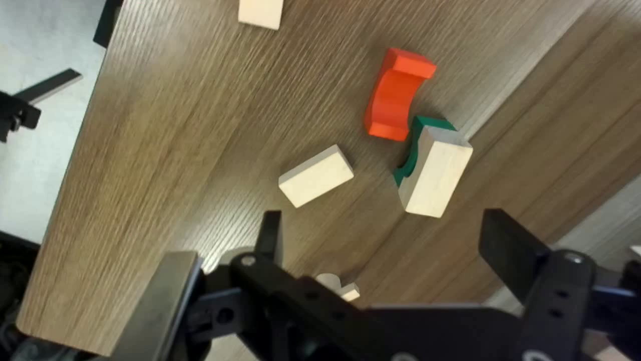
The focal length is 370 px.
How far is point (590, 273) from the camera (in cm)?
9.9
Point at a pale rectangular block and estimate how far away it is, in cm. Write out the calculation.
Pixel: (316, 176)
Edge pixels: (285, 194), (346, 159)
Size in pixels = √((346 − 285)² + (194 − 159)²) = 70 px
Physical size ≈ 6.2 cm
Distance = focal length × physical size / size in pixels = 370 × 6.2 / 70 = 32.8 cm
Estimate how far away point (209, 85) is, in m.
0.281
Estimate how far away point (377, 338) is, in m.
0.074
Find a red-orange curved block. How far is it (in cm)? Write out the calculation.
Pixel: (392, 100)
Edge pixels: (384, 138), (413, 52)
Size in pixels = √((413 − 384)² + (138 − 52)²) = 91 px
Physical size ≈ 6.4 cm
Distance = focal length × physical size / size in pixels = 370 × 6.4 / 91 = 26.0 cm
